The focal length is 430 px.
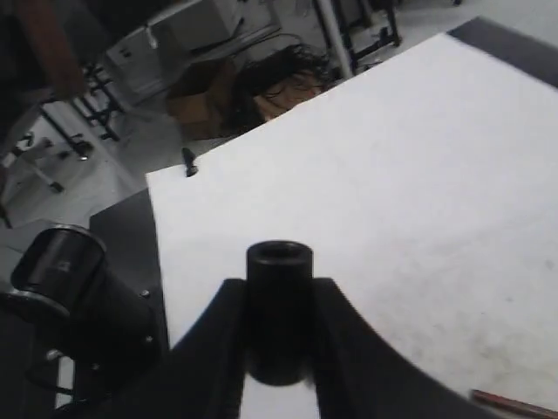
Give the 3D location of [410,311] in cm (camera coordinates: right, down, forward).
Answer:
(12.9, 12.0, 42.5)

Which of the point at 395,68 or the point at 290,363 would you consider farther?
the point at 395,68

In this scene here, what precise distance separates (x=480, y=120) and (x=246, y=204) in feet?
1.136

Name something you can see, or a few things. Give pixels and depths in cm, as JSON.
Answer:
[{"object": "sleeve", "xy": [280, 261], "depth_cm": 10.5}]

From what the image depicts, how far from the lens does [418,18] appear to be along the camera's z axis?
2.253 meters

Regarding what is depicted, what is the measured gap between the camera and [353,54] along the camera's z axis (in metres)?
2.104

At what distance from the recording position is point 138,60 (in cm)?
331.8

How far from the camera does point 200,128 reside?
2.158 metres

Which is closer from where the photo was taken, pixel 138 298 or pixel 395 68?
pixel 138 298

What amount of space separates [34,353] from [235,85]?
5.714 ft

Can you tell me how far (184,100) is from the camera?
207.8cm

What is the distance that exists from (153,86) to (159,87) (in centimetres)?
6.8

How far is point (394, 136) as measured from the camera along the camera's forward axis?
622 millimetres

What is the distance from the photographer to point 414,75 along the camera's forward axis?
713 millimetres

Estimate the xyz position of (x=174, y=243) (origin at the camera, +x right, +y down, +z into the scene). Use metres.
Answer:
(-0.156, 0.080, 0.638)

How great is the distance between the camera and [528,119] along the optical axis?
0.550 meters

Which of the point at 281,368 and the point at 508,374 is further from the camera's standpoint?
the point at 508,374

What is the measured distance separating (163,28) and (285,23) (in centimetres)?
90.4
